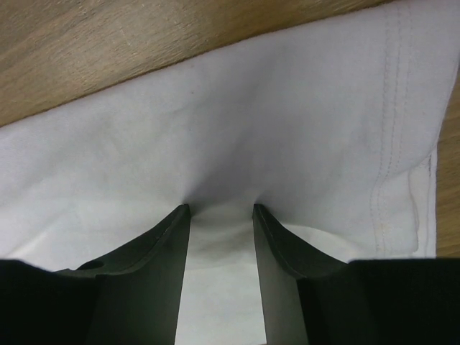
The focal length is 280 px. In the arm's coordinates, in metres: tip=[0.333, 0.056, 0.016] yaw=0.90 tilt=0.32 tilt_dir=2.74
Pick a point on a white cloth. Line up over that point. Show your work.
White cloth: pixel (310, 121)
Going straight down, the gripper lands at: (220, 211)
Offset right in the picture ~ 0.039 m
Offset up in the picture ~ 0.050 m
Picture right, in the arm's axes = (cos(yaw), sin(yaw)) = (cos(0.90), sin(0.90)) = (0.622, 0.783)
Picture up, in the arm's axes = (-sin(yaw), cos(yaw)) = (-0.783, 0.622)
Move = offset right * picture right + offset up * picture up = 0.039 * (0.622, 0.783) + 0.050 * (-0.783, 0.622) = (-0.015, 0.062) m
Target = tip + move = (0.333, 0.056) + (-0.015, 0.062) = (0.318, 0.118) m
Distance to move = sqrt((-0.015)**2 + 0.062**2) = 0.064 m
Already lined up (within 0.02 m)? 0.064 >= 0.02, so no
